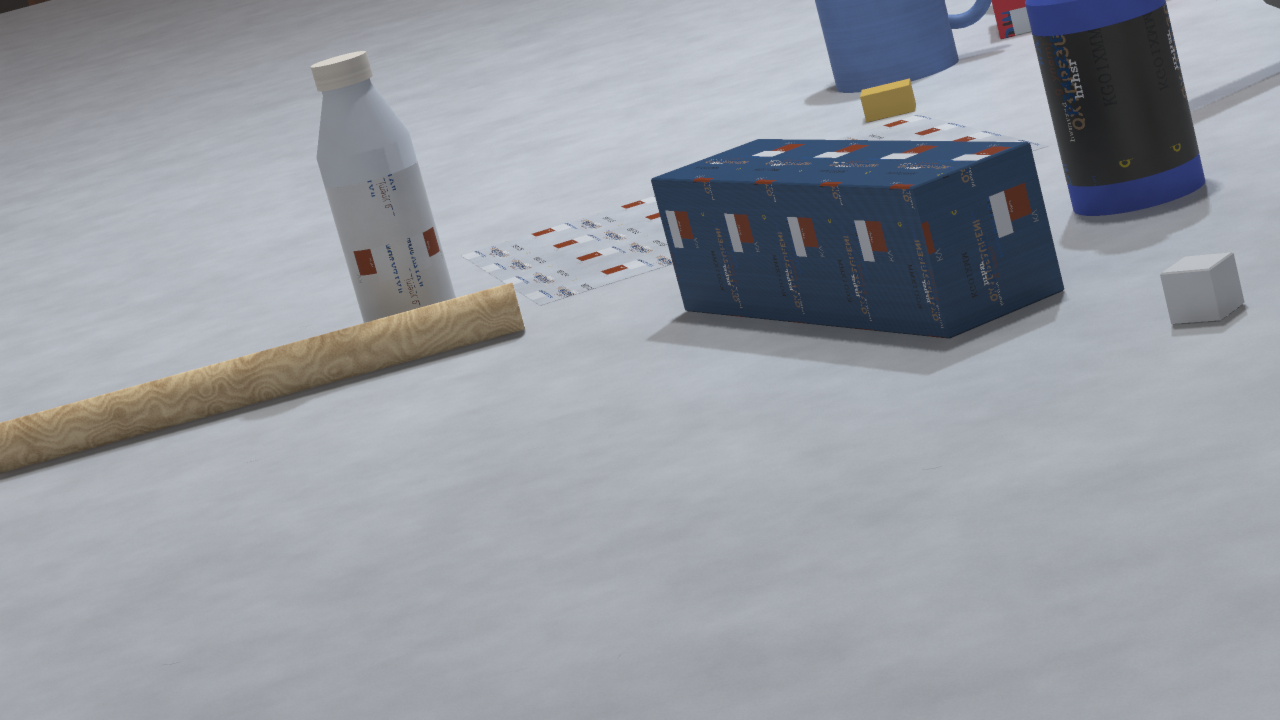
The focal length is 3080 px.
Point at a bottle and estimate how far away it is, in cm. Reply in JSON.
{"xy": [376, 194], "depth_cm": 159.1}
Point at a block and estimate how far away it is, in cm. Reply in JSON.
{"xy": [888, 100], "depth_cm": 190.6}
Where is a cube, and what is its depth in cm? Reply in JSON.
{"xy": [1202, 288], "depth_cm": 124.9}
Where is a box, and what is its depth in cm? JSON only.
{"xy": [861, 233], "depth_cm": 136.7}
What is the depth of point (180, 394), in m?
1.56
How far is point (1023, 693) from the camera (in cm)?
90.9
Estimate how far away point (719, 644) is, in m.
1.02
